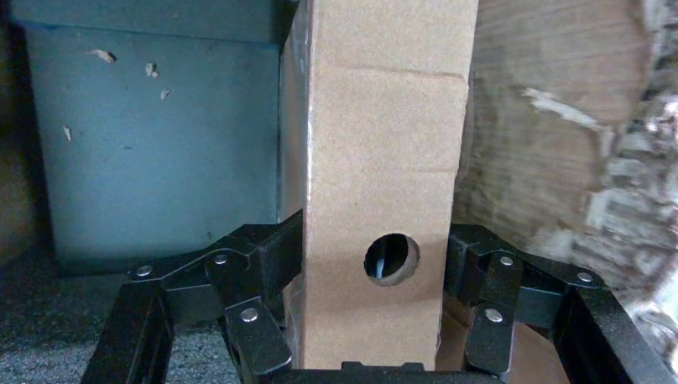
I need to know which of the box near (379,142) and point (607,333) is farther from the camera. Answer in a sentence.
Of the box near (379,142) and point (607,333), the one with the larger depth is the box near (379,142).
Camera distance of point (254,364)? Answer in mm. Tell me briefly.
The depth of point (254,364) is 73 millimetres.
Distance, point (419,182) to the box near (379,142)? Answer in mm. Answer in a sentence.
The vector from point (419,182) to the box near (379,142) has a length of 20 millimetres.
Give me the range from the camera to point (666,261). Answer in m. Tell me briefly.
From the lens, point (666,261) is about 0.091 metres away.
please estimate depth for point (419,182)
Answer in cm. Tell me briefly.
Looking through the camera, point (419,182) is about 12.4 centimetres away.
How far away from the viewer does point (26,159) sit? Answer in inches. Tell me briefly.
Point (26,159) has a depth from the camera of 10.3 inches.
